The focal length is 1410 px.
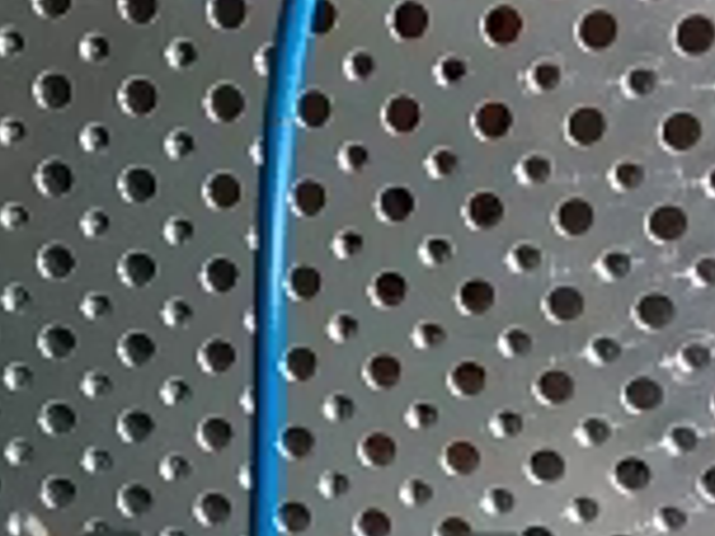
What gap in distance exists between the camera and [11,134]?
331mm

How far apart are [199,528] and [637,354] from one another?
0.115 m

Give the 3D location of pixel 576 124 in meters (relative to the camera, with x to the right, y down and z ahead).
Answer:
(0.048, -0.031, 0.320)

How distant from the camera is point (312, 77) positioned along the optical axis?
0.319m

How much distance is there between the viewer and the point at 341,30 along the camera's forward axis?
0.317 meters

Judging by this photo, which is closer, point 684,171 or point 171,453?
point 684,171

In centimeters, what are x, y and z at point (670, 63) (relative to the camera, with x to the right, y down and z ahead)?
(6.6, -4.3, 31.2)

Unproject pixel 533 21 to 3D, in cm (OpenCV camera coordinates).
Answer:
(3.7, -5.2, 31.3)

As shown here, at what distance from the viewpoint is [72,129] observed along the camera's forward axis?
0.328m

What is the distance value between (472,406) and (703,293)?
58 mm

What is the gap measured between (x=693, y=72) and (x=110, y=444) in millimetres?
161

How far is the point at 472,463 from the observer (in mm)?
340

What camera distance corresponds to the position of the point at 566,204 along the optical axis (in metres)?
0.323

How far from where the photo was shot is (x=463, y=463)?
34.2cm

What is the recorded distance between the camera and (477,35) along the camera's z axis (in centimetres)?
31.4

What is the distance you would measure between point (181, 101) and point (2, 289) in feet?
0.211

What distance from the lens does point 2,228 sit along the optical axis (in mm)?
336

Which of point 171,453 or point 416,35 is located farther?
point 171,453

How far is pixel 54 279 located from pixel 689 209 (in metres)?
0.147
